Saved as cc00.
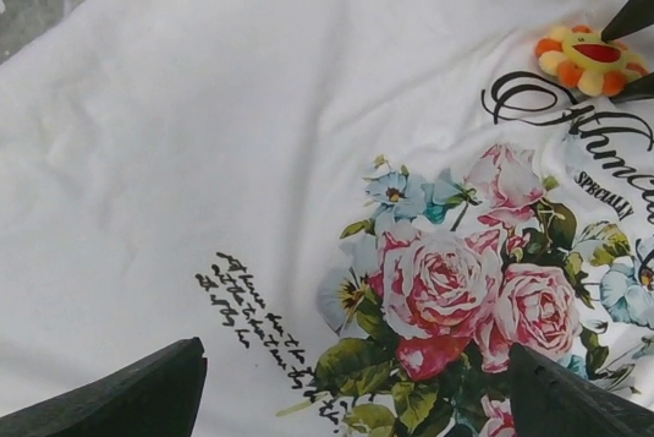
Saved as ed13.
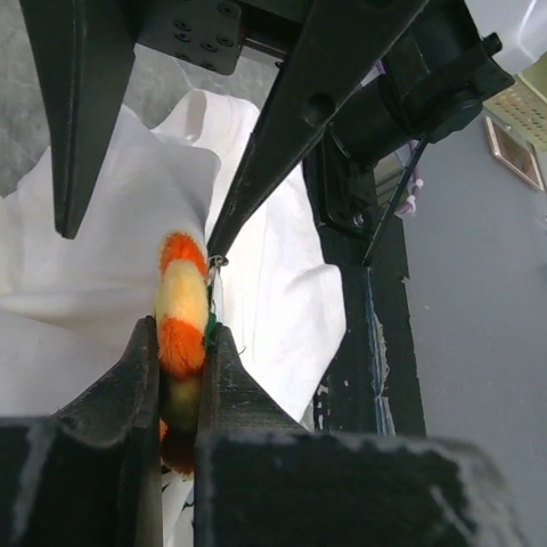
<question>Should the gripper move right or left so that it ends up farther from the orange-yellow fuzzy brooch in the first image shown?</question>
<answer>left</answer>
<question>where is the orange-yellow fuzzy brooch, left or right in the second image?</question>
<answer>left</answer>
